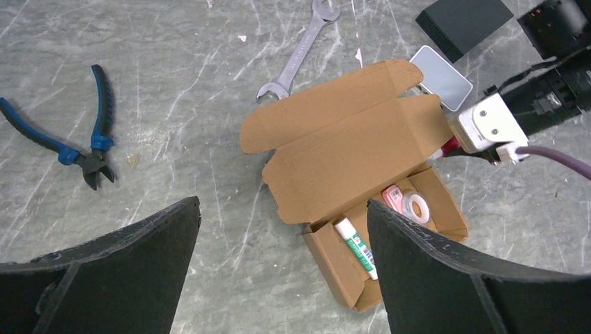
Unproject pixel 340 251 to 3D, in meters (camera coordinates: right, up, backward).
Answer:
(0.053, -0.095, -0.346)

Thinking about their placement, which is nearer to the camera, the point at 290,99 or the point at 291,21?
the point at 290,99

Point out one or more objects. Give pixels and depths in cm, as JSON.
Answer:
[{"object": "wrench", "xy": [300, 52], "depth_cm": 43.8}, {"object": "white tube", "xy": [355, 244], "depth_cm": 36.4}, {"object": "pale case", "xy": [440, 78], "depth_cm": 46.0}, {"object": "tape roll", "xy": [418, 207], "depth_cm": 40.4}]

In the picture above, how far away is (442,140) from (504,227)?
0.613 feet

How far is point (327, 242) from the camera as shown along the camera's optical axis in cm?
33.8

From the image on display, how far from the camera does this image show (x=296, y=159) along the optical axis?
0.328 m

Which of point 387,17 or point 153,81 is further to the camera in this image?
point 387,17

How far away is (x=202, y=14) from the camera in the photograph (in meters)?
0.425

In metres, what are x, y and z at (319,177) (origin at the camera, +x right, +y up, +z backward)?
(0.028, -0.010, -0.335)

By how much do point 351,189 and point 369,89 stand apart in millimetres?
126

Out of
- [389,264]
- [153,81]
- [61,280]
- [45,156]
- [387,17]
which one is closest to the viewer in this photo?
[61,280]

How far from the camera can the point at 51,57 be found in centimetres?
36.6

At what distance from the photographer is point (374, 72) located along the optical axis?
37.2 centimetres

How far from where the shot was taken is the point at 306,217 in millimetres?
326

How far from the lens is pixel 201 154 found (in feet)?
1.233

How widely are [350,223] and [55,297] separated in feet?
1.122

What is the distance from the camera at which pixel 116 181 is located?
0.347m

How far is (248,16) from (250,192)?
0.861ft
